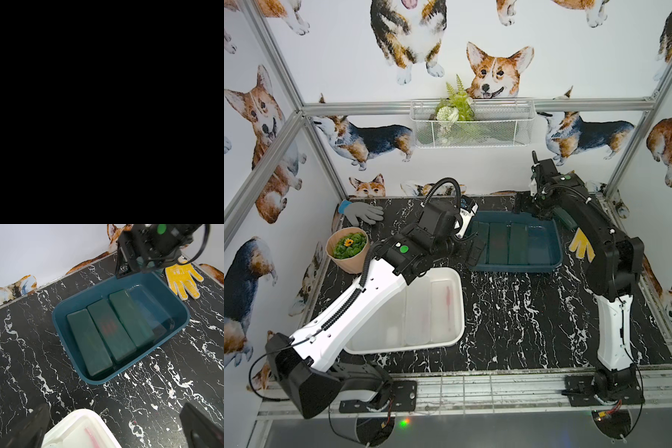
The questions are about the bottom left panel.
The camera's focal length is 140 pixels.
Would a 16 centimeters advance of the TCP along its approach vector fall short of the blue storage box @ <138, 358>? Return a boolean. True
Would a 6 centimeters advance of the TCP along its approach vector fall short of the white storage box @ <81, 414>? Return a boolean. True
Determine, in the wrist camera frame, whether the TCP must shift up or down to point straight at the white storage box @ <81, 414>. down
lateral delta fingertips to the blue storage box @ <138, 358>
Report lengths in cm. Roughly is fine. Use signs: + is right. 5
